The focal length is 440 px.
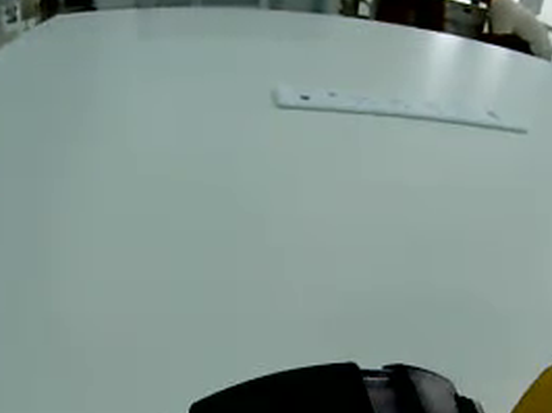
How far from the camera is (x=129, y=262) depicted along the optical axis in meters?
0.225

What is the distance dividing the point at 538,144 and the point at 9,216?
1.657 ft

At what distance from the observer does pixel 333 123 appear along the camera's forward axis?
0.396 metres

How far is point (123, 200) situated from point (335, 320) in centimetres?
15.5

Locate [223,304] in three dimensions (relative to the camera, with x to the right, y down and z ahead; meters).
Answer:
(-0.026, 0.046, 0.206)

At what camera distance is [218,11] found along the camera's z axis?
845 millimetres

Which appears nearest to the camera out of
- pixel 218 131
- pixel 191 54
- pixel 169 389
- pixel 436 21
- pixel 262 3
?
pixel 169 389

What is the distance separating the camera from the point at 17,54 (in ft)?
1.858

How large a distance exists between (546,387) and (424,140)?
29.5 centimetres

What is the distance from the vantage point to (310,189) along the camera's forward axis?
296 millimetres

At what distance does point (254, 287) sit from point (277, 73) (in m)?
0.352

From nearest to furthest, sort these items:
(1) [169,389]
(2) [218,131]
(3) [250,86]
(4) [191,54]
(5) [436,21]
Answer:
(1) [169,389] → (2) [218,131] → (3) [250,86] → (4) [191,54] → (5) [436,21]

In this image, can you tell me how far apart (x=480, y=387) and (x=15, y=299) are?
231 mm

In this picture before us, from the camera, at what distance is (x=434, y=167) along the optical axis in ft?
1.130

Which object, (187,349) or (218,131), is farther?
(218,131)

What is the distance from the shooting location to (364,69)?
56.7 centimetres

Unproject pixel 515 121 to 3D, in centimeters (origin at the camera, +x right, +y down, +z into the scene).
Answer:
(29.2, -11.2, 48.1)

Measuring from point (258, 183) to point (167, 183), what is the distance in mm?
62

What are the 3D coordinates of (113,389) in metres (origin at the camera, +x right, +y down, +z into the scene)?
(-0.070, 0.073, 0.162)

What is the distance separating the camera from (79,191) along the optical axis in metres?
0.275

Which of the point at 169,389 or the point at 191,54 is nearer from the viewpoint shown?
the point at 169,389

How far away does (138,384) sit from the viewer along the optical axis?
165mm

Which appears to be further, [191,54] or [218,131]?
[191,54]
